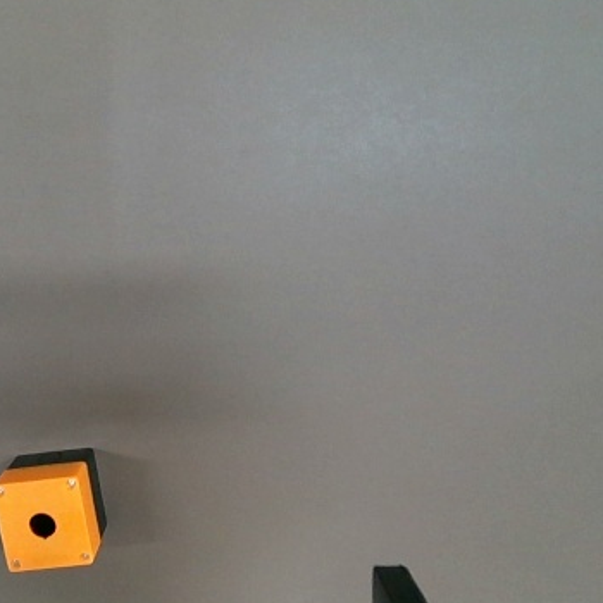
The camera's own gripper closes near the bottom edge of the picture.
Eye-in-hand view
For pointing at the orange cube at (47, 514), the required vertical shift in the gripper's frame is down.
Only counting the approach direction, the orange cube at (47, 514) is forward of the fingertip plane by 0.36 metres.
